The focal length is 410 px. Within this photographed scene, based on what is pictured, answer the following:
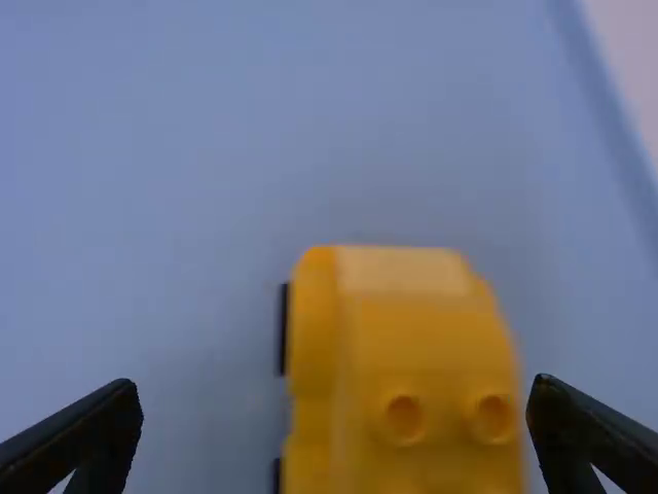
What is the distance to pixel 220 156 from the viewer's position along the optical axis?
0.14m

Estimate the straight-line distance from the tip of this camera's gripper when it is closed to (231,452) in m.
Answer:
0.05

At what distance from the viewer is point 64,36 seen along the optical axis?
14.8 cm

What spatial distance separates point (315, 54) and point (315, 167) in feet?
0.16

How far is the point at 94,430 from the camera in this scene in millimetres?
77

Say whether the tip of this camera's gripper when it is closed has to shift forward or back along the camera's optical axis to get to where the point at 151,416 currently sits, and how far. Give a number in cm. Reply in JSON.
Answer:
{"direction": "forward", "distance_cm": 2.9}

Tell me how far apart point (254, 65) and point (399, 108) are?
0.06m

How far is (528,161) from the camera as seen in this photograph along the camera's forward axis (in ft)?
0.52

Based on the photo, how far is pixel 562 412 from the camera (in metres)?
0.08

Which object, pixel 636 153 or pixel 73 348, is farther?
pixel 636 153

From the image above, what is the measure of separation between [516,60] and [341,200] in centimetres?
10.0

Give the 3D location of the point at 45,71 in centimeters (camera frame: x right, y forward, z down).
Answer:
(-10.3, 14.4, -6.5)

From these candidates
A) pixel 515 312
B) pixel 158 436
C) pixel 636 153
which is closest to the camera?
pixel 158 436

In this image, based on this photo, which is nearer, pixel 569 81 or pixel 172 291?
pixel 172 291

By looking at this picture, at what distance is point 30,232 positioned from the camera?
132 millimetres

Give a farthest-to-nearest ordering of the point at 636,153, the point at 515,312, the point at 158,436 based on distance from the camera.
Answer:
the point at 636,153 → the point at 515,312 → the point at 158,436

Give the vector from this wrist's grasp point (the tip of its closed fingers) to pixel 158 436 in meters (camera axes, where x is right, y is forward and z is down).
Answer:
(-0.053, 0.028, 0.022)

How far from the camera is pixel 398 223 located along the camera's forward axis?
0.15m

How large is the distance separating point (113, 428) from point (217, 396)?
4.5cm

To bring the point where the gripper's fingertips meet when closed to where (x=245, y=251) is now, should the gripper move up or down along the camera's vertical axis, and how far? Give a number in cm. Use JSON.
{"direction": "up", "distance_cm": 3.5}

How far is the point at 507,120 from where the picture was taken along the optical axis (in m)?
0.16

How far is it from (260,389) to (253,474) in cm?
2.6

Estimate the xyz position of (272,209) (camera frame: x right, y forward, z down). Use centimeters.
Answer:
(-2.0, 14.3, -1.5)

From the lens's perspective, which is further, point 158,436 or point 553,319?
point 553,319

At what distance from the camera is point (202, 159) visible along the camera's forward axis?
0.473ft

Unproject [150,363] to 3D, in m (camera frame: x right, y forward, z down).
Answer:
(-0.057, 0.127, 0.036)

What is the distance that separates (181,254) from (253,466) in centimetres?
7.2
